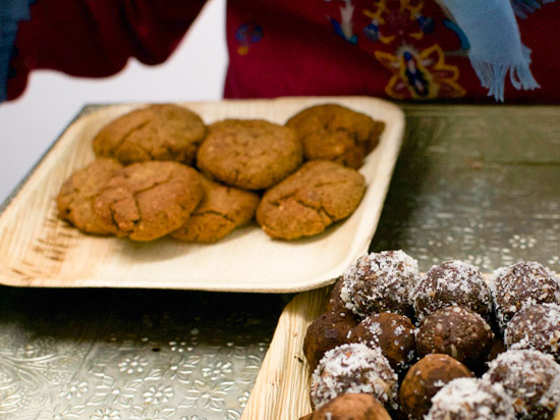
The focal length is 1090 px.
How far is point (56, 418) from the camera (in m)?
0.462
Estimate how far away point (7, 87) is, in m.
0.591
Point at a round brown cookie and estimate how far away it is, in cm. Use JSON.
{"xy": [152, 135], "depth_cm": 57.4}
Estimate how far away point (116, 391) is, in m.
0.474
